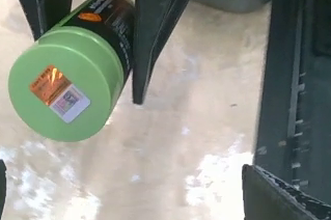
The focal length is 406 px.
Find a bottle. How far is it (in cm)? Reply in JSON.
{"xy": [71, 74], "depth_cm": 17.8}
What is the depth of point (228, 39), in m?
0.46
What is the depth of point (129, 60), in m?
0.22
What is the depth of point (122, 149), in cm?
39.7
